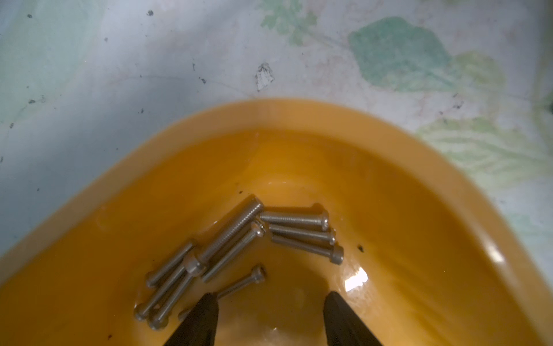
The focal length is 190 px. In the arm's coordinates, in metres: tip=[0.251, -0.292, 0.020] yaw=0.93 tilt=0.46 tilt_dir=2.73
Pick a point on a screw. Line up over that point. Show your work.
Screw: pixel (335, 254)
Where the gripper would land: (271, 289)
Offset right in the image ≈ 0.031 m
Offset up in the image ≈ 0.020 m
Image right, in the arm's axes = (cos(yaw), sin(yaw)) = (cos(0.93), sin(0.93)) = (0.598, 0.802)
Image up, in the arm's axes = (-sin(yaw), cos(yaw)) = (-0.802, 0.598)
Move = offset right · image right + offset up · image up = 0.031 · (0.598, 0.802) + 0.020 · (-0.802, 0.598) = (0.002, 0.037) m
Target = tip + move = (0.251, -0.292) + (0.002, 0.037) = (0.253, -0.255) m
Distance to move = √(0.002² + 0.037²) = 0.037 m
Lined up before the move (within 0.02 m)? 0.037 ≥ 0.02, so no
